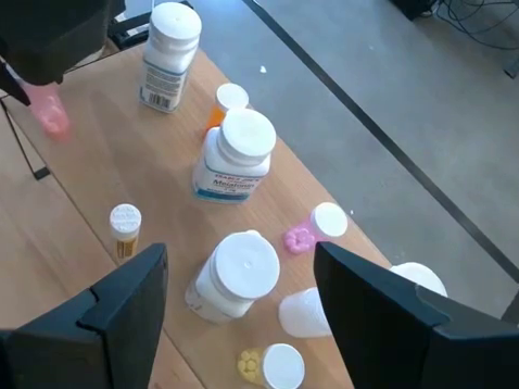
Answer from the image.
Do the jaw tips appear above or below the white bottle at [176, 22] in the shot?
below

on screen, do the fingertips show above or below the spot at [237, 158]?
below

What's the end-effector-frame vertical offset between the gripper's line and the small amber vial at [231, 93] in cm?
3.3 centimetres up

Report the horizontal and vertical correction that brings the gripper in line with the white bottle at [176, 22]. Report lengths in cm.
3.9 centimetres to the left; 8.6 centimetres up

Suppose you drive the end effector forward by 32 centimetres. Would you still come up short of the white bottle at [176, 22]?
no

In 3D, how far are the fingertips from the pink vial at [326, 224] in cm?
16.2 centimetres

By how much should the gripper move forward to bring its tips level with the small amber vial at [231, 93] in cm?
20.0 centimetres

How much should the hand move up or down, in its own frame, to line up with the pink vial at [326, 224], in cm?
5.3 centimetres down

